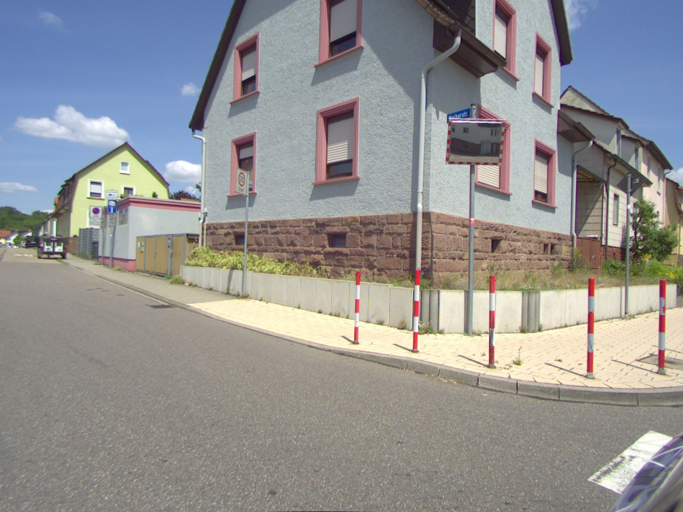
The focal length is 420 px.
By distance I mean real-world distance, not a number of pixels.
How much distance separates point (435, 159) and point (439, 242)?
155 cm

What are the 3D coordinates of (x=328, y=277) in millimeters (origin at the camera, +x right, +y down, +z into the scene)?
(-301, 473, 9836)

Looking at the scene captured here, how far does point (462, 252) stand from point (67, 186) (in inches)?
1712

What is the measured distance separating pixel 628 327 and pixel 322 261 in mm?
6235

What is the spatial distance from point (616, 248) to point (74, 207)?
41.9m

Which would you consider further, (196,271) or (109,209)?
(109,209)

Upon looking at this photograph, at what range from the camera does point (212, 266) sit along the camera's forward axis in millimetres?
12217

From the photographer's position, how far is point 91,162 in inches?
1538

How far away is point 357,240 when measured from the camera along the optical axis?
9.36 m

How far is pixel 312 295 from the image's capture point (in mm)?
9075

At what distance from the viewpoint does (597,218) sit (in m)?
17.8

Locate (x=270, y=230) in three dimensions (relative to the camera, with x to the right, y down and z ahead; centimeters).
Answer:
(-194, -67, 1154)

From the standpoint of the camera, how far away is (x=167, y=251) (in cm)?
1536

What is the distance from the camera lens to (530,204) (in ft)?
38.7

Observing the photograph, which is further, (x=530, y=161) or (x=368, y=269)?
(x=530, y=161)

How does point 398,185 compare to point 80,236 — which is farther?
point 80,236

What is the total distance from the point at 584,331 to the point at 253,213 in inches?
336

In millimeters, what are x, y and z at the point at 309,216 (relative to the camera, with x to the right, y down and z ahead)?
(-800, -956, 10509)

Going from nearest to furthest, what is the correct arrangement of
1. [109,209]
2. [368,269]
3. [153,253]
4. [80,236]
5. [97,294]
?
1. [368,269]
2. [97,294]
3. [153,253]
4. [109,209]
5. [80,236]

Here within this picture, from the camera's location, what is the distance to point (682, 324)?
9134 millimetres

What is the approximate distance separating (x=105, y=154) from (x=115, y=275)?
28.9 m

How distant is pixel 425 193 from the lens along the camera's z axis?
8.20 meters

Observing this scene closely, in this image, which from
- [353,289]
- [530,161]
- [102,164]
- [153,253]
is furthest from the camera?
[102,164]
